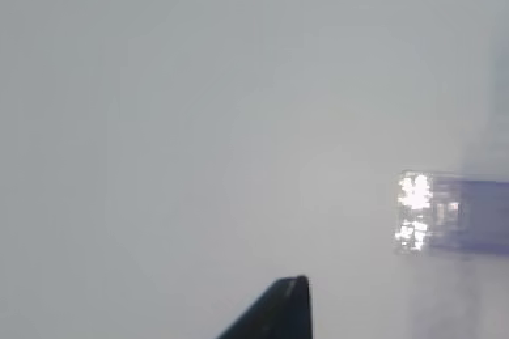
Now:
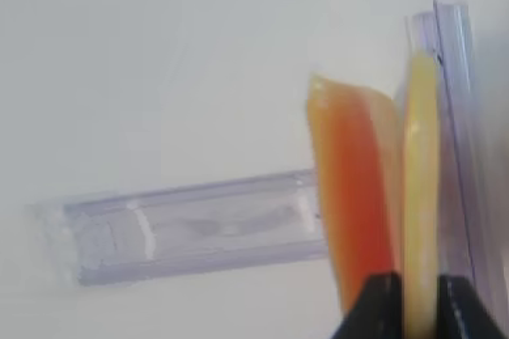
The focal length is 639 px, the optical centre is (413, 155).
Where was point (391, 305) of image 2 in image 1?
on the gripper
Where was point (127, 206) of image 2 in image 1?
[486, 189]
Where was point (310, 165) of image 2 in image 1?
out of view
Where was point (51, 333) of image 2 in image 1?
[384, 285]
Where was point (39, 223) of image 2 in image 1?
[402, 189]
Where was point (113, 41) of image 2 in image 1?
out of view
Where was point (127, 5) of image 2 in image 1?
out of view
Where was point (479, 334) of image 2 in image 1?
on the gripper
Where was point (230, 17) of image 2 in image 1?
out of view
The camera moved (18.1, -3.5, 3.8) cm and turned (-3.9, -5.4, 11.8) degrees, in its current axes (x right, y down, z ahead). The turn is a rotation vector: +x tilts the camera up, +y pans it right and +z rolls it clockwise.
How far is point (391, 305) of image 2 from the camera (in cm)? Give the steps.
Match in image 1: it moves with the camera, so can't triangulate
Estimated depth ≈ 10.2 cm
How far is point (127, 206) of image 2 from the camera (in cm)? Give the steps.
Match in image 1: (486, 189)
Lens distortion: small
Without the rotation = (486, 189) rotated by (3.9, 5.4, -11.8) degrees = (548, 124)
Shift in x = 548 − 127 = 421 px
Pixels from centre = 548 − 413 = 135 px
Depth = (focal length × move right − pixels from centre × move ahead) / shift = (639 × 18.1 − 135 × 3.8) / 421 = (11565.9 − 513) / 421 = 11052.9 / 421 = 26.3 cm
